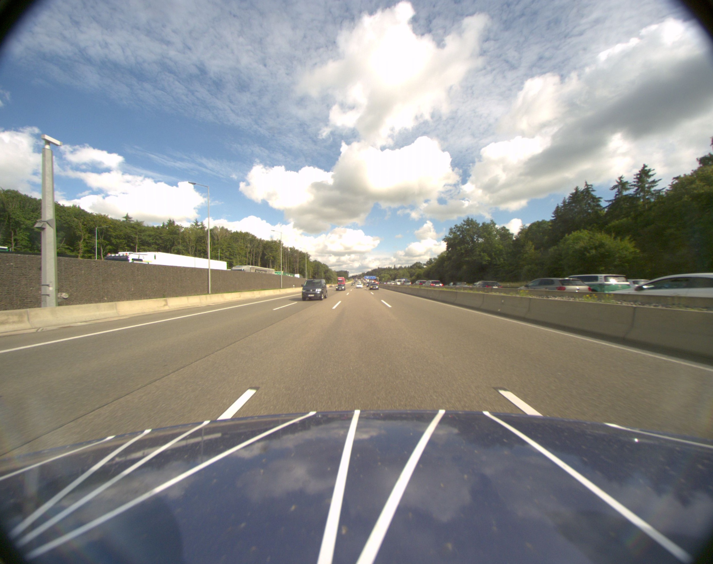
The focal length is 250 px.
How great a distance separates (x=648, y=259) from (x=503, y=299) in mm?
33314

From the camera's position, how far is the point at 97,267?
52.3 feet

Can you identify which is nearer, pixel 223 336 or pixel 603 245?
pixel 223 336

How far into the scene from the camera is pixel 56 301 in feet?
38.8

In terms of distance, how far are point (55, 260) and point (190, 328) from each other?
8.30m

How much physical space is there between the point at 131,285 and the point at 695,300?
91.5ft

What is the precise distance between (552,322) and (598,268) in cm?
3919

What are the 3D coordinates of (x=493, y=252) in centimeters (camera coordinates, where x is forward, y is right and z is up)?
(7827, 4237, 999)

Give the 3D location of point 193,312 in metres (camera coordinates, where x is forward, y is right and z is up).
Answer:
(16.26, -10.66, -1.80)

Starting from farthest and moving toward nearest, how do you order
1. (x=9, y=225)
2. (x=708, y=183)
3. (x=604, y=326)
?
(x=9, y=225), (x=708, y=183), (x=604, y=326)

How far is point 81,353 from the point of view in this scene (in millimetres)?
6599

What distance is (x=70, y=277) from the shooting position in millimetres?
14483

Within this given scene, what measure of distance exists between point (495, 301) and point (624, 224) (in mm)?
58801

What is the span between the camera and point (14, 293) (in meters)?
12.2

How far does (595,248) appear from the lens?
118 feet

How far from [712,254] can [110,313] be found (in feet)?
161

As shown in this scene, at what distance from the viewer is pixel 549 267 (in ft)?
181

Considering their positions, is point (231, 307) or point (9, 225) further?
point (9, 225)

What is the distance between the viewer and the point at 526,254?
7006 centimetres

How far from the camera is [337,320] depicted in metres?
11.2

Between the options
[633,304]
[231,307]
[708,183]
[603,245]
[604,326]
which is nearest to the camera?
[604,326]

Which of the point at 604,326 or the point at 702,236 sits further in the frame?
the point at 702,236

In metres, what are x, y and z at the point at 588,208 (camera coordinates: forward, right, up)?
(65.38, 60.29, 19.95)
